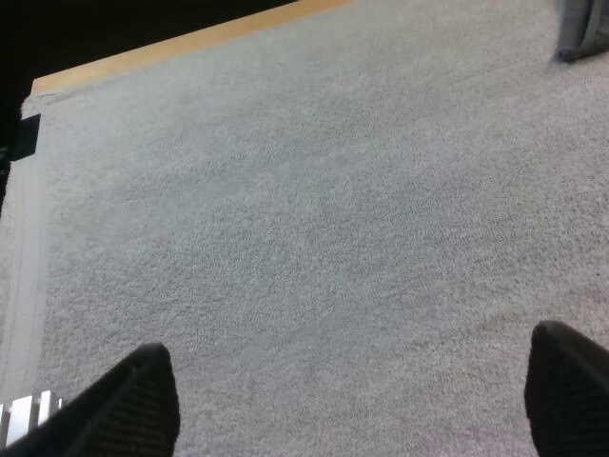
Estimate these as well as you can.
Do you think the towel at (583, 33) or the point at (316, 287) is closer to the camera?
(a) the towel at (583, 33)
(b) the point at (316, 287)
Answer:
(b)
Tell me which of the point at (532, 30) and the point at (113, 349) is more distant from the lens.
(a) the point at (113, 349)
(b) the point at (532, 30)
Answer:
(b)
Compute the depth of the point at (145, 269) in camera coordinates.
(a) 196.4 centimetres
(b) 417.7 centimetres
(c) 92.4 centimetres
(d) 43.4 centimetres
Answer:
(d)
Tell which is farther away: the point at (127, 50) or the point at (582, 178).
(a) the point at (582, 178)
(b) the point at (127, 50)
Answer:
(b)
